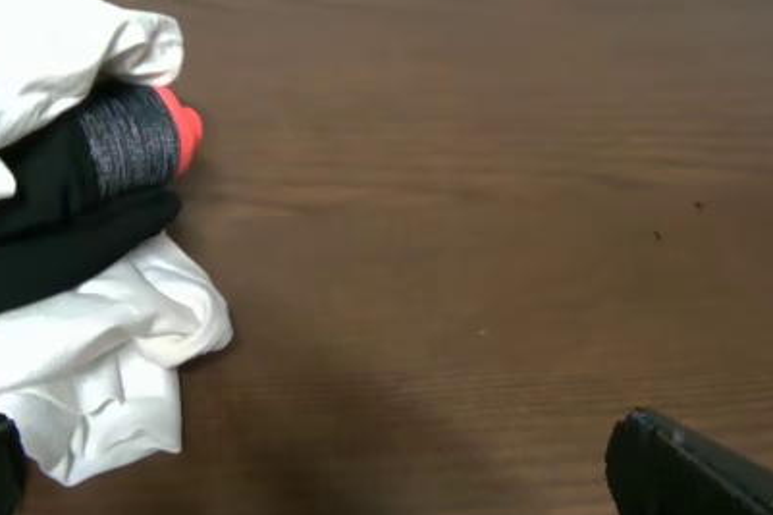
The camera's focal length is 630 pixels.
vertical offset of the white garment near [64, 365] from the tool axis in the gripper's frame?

Down 61 millimeters.

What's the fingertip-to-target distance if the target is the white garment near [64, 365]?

140 millimeters.

